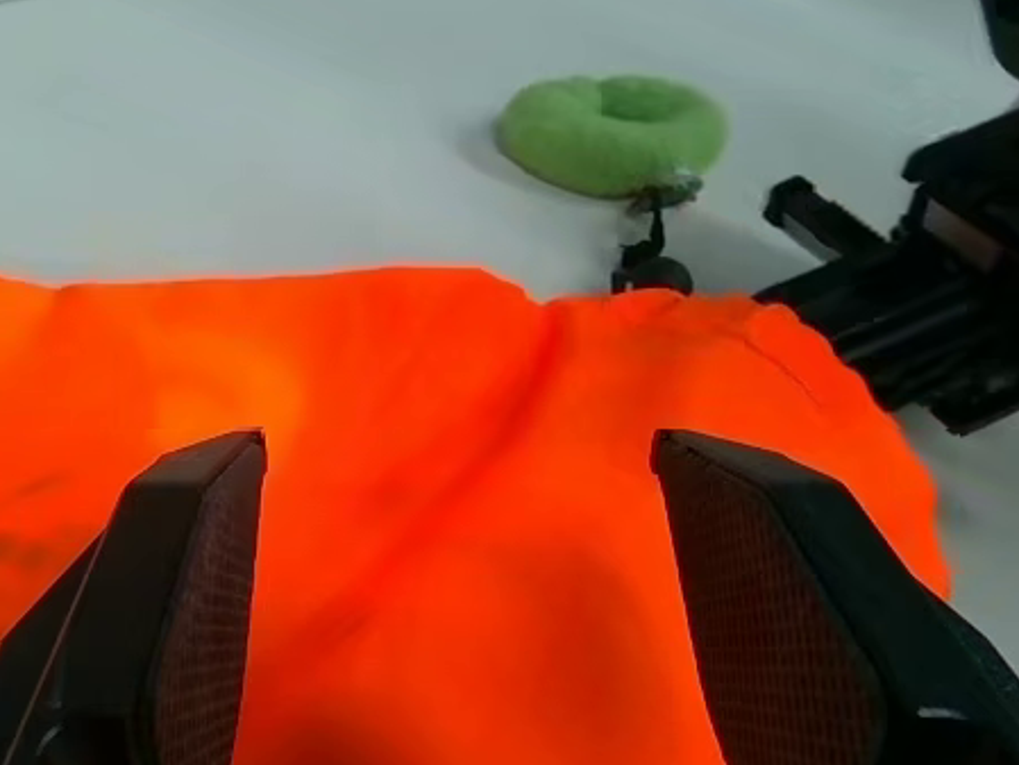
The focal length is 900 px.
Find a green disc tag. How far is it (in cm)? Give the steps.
Pixel: (616, 128)
Opposite edges: (493, 132), (724, 142)
Span in pixels = sqrt((724 - 493)**2 + (142 - 132)**2) = 231 px
True span ~ 7.6 cm
Distance from the camera = focal length * true span / span in pixels = 900 * 7.6 / 231 = 29.6 cm
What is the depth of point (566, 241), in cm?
26.1
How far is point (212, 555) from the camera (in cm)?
7.8
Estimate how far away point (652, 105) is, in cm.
30.0
